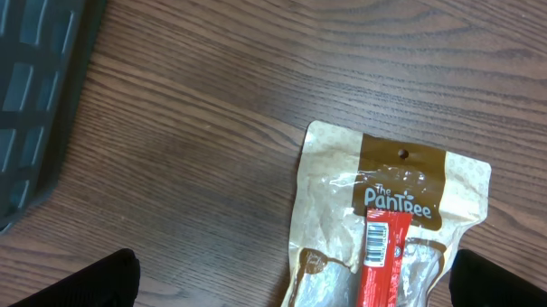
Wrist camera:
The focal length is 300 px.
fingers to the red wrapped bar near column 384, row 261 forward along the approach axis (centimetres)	8.9
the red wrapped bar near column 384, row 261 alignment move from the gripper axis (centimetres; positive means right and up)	(7.0, -8.7)
